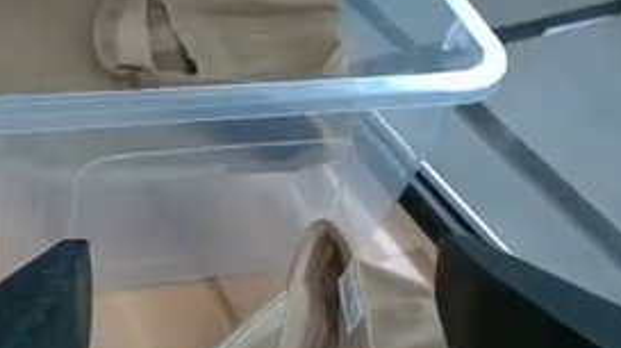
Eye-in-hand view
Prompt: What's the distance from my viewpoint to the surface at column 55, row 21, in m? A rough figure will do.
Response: 0.34 m

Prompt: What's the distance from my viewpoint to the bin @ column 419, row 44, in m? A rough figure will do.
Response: 0.39 m

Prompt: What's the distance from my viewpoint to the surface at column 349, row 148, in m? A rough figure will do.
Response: 0.35 m

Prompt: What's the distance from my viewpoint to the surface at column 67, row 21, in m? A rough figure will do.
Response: 0.34 m

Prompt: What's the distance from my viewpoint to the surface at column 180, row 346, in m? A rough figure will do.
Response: 0.37 m

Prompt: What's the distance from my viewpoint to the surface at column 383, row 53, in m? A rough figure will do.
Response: 0.42 m

